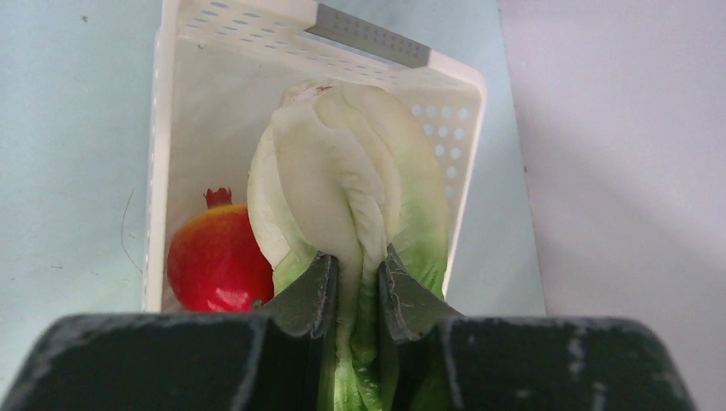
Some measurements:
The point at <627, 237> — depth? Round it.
44 cm
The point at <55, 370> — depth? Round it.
3 cm
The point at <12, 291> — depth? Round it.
20 cm
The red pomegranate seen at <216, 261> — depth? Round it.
19 cm
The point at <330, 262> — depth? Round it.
12 cm
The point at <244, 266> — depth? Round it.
20 cm
